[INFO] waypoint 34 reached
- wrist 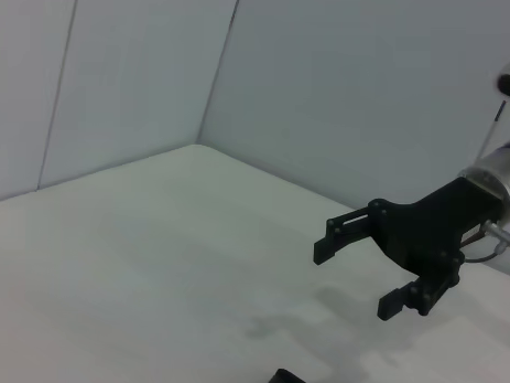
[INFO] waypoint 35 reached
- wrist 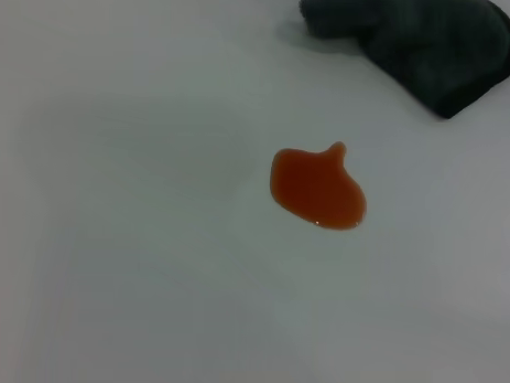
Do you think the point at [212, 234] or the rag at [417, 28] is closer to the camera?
the point at [212, 234]
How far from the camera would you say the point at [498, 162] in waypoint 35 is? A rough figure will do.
36 cm
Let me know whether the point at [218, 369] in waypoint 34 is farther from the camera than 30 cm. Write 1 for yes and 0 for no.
1
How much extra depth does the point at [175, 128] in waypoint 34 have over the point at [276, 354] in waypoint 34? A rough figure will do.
40 cm
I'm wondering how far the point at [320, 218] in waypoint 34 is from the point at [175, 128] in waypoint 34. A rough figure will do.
24 cm
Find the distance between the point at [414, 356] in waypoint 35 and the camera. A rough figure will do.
28 cm
